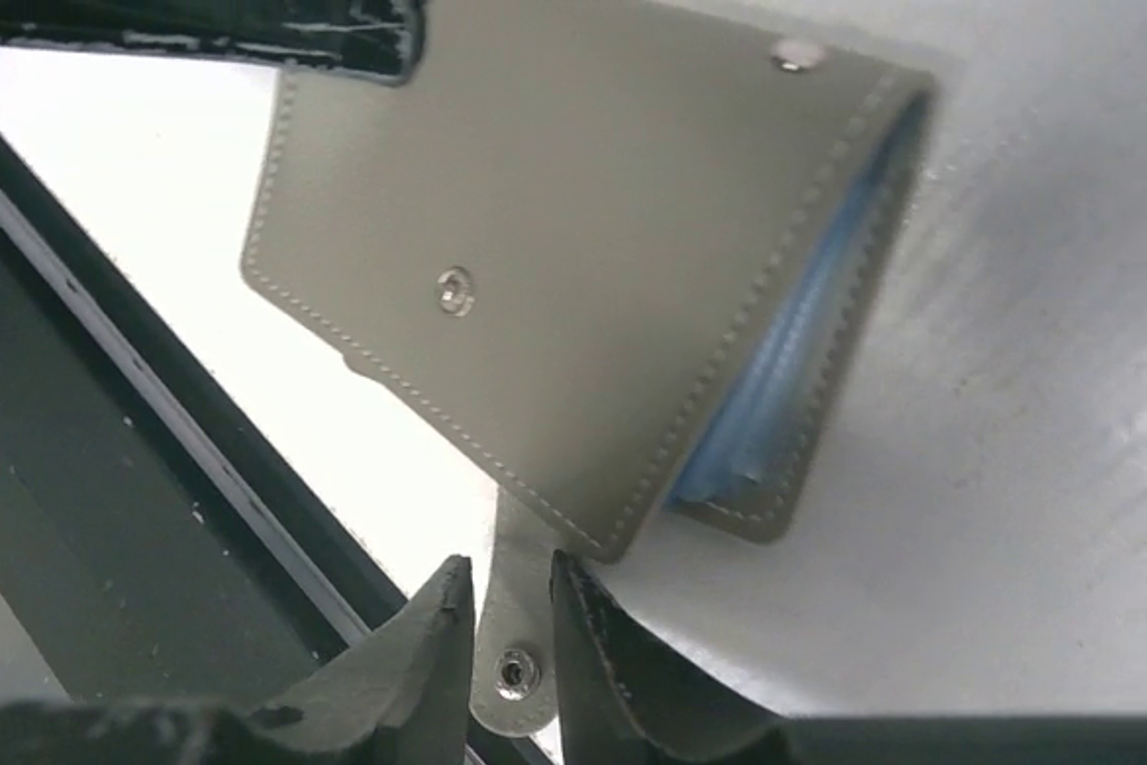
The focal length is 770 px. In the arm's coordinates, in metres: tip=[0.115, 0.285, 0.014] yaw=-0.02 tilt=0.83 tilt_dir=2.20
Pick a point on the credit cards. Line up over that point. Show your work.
Credit cards: pixel (785, 375)
Going straight down, the gripper lands at: (538, 558)
Error right in the picture ~ 0.047 m
Error up in the picture ~ 0.041 m
Picture right, in the arm's axes = (cos(yaw), sin(yaw)) = (cos(-0.02), sin(-0.02)) = (1.000, -0.020)
Picture up, in the arm's axes = (-sin(yaw), cos(yaw)) = (0.020, 1.000)
Move = error right * picture right + error up * picture up = 0.047 * (1.000, -0.020) + 0.041 * (0.020, 1.000) = (0.048, 0.040) m
Target = tip + move = (0.115, 0.285) + (0.048, 0.040) = (0.163, 0.325) m
Length of the move = sqrt(0.048**2 + 0.040**2) = 0.062 m
Lined up before the move (within 0.02 m)? 0.062 >= 0.02, so no
